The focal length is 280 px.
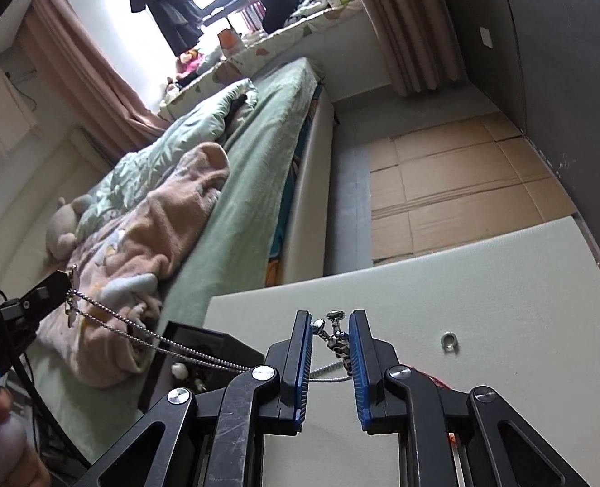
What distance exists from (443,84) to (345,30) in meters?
0.621

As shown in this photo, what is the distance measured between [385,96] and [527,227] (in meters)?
1.156

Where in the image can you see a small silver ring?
(449, 340)

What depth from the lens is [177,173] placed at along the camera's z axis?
0.595 metres

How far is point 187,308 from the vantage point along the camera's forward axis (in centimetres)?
37.9

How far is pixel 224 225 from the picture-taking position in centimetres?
48.1

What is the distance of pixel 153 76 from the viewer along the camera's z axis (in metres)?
1.714

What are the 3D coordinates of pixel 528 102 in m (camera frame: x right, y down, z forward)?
(0.765, -0.499, 0.622)

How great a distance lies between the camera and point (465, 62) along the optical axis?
3.564 ft

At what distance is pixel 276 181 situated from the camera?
640 millimetres

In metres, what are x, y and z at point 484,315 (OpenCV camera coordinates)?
(0.144, 0.057, 0.179)

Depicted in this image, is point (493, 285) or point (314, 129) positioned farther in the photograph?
point (314, 129)

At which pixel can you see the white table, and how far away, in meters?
(528, 300), 0.162 meters

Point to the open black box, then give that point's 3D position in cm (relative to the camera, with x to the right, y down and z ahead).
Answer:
(223,346), at (-6.8, 8.8, 22.4)

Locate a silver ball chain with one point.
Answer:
[181,349]

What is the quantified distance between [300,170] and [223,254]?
46.5 cm

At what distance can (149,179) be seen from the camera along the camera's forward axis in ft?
2.670

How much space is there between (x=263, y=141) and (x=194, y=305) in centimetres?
44.8

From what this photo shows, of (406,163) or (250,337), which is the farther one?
(406,163)

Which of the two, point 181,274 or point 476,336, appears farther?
point 181,274

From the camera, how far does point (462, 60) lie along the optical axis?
108.2 centimetres
